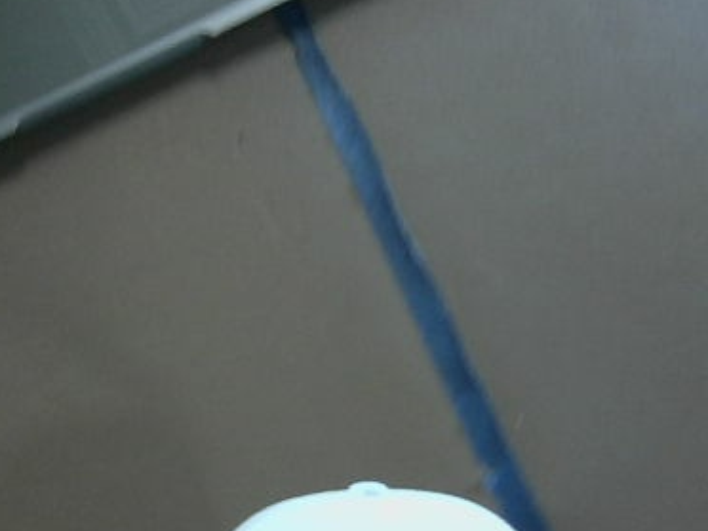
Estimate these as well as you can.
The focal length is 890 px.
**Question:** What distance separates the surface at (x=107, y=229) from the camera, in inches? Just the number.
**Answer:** 8.9

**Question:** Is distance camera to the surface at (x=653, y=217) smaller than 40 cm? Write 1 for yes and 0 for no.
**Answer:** 1

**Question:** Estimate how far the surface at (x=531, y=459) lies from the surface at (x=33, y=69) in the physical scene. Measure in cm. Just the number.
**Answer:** 16.6

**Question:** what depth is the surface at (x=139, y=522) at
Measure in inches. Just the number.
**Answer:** 8.6

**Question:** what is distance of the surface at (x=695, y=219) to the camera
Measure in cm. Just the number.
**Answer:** 25.3

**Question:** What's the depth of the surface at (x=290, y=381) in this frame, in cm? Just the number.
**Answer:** 22.9

